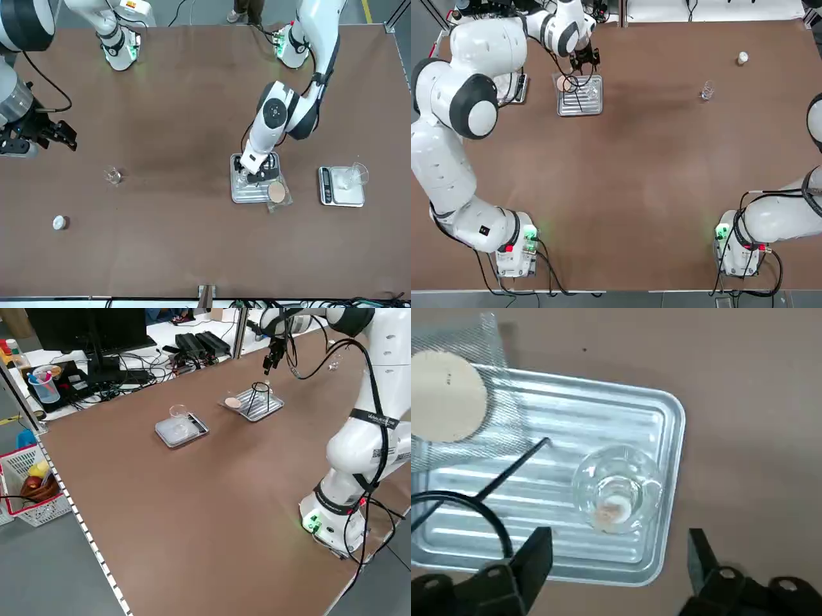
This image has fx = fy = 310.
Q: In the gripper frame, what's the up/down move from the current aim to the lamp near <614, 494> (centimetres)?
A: About 0.2 centimeters up.
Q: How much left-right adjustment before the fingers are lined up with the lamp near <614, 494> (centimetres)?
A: Should be 1.0 centimeters left.
